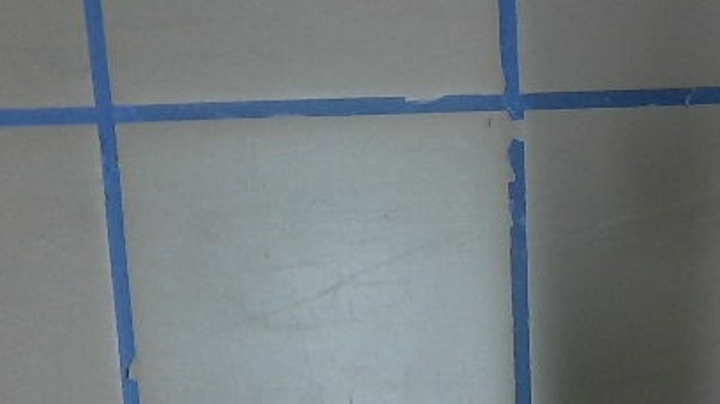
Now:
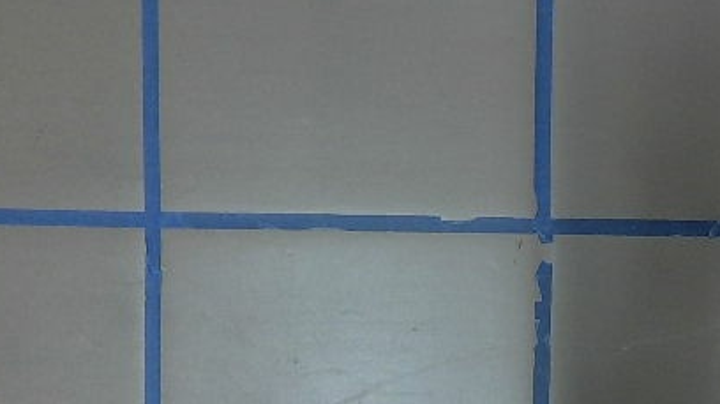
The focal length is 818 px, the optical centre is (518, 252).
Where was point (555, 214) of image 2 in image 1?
[524, 89]
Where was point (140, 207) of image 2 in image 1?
[90, 101]
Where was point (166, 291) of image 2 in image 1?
[126, 190]
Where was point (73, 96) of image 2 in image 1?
out of view
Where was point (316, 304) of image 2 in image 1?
[283, 195]
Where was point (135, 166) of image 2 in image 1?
[81, 59]
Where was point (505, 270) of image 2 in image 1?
[476, 151]
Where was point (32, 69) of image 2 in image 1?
out of view
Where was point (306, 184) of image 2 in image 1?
[262, 70]
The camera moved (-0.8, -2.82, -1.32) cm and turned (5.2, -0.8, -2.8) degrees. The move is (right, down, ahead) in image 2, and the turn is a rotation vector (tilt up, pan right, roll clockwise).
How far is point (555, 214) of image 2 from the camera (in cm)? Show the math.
In image 1: (524, 89)
Lens distortion: small
Corrected for the turn = (524, 89) rotated by (-5.2, 0.8, 2.8) degrees = (541, 166)
Shift in y = 166 - 214 = -48 px
Pixels from centre = 166 - 252 = -86 px
Depth = (focal length * move down - pixels from centre * move ahead) / shift = (818 * (-2.82) - (-86) * (-1.32)) / (-48) = (-2306.76 - 113.52) / (-48) = -2420.28 / (-48) = 50.4 cm
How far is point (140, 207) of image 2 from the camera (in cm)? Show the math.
In image 1: (90, 101)
Lens distortion: small
Corrected for the turn = (90, 101) rotated by (-5.2, 0.8, 2.8) degrees = (116, 158)
Shift in y = 158 - 207 = -49 px
Pixels from centre = 158 - 252 = -94 px
Depth = (focal length * move down - pixels from centre * move ahead) / shift = (818 * (-2.82) - (-94) * (-1.32)) / (-49) = (-2306.76 - 124.08) / (-49) = -2430.84 / (-49) = 49.6 cm
